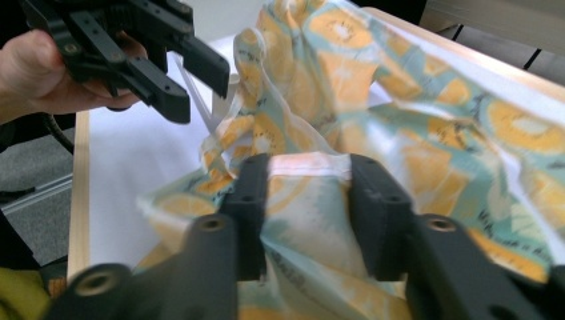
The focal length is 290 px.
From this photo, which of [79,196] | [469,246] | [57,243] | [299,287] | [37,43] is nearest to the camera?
[469,246]

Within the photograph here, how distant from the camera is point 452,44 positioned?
1.490 ft

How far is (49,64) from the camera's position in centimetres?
15.9

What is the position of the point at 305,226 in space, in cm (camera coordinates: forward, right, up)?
(8.6, 0.7, -2.0)

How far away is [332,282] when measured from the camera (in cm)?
8.2

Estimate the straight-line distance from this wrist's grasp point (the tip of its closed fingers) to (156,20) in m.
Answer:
0.149

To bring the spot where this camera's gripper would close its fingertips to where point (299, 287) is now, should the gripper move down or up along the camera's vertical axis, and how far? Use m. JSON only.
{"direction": "down", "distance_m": 0.031}

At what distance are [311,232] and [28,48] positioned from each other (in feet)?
0.642

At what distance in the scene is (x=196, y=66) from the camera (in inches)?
7.15

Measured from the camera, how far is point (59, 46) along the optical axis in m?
0.152

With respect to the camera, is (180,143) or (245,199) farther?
(180,143)

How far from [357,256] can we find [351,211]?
14mm

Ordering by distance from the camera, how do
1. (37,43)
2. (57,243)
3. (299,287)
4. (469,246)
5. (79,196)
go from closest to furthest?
(469,246)
(299,287)
(37,43)
(79,196)
(57,243)

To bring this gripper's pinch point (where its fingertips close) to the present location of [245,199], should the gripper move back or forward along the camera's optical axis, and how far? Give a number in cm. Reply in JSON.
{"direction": "back", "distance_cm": 3.4}

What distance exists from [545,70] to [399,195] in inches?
78.32

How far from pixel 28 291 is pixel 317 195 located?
1.287 feet

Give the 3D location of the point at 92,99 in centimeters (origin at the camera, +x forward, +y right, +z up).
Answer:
(24.5, -16.2, 5.2)

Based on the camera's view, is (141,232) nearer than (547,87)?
Yes

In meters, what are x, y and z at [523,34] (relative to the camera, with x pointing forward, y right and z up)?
(1.224, 1.025, 0.535)

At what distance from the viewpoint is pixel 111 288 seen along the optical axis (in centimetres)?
5.5

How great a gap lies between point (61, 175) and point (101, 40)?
5.077 ft

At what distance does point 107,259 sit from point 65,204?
125.8 cm

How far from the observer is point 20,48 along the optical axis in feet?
0.578

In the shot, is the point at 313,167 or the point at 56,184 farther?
the point at 56,184

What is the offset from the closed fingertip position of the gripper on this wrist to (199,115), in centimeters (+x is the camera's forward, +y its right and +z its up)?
(26.3, -11.6, 6.4)

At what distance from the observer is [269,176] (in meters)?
0.094

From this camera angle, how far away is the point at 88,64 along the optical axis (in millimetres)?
157
